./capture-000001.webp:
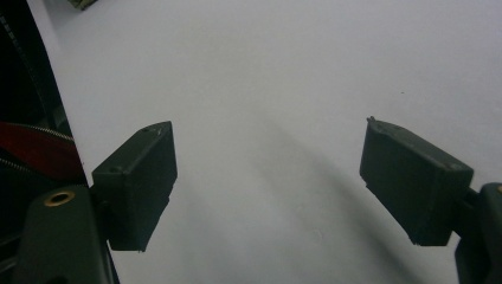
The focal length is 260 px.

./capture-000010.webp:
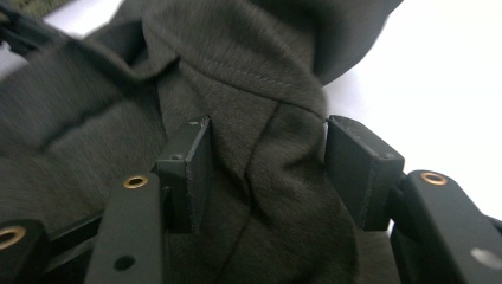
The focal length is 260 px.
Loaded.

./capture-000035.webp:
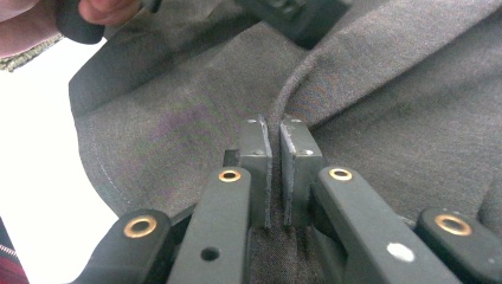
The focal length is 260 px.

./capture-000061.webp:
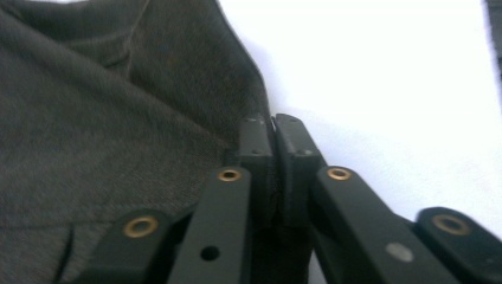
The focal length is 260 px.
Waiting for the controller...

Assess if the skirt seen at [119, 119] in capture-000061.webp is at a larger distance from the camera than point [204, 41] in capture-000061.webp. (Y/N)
Y

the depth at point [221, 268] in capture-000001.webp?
13.5 centimeters

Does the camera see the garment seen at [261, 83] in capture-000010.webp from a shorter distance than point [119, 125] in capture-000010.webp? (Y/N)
Y

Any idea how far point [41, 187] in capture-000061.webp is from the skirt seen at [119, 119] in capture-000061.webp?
5.8 centimeters

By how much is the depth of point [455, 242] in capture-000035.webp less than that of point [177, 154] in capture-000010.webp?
2.8 centimeters

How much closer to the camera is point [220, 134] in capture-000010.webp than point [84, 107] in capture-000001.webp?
11.3 centimeters

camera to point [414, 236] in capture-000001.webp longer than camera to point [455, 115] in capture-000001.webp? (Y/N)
N

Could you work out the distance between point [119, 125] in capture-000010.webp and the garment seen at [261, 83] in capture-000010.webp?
10.0 centimeters

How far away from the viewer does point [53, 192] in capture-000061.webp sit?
14.5 centimeters

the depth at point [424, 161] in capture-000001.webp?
7.1 centimeters

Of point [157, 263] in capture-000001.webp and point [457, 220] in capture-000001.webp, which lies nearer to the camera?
point [457, 220] in capture-000001.webp

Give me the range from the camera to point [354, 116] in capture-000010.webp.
18.7 centimeters

